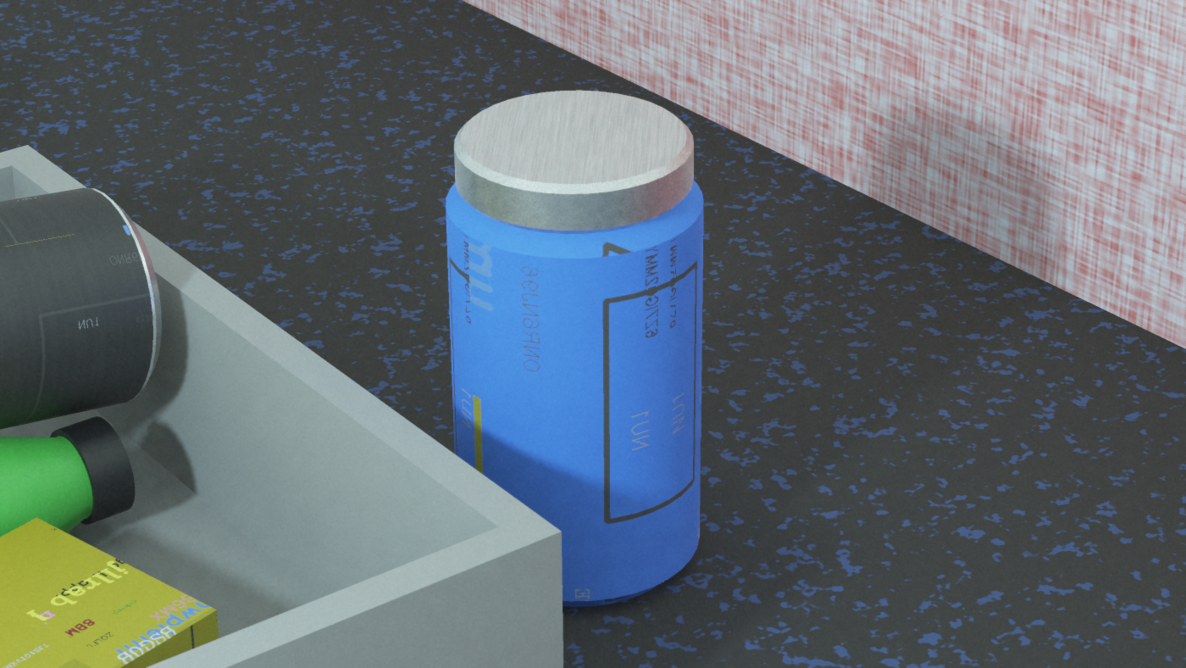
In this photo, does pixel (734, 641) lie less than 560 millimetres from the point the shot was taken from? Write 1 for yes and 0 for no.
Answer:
0
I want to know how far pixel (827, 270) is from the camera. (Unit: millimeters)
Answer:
around 1011 millimetres
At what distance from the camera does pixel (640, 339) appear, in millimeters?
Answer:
around 779 millimetres
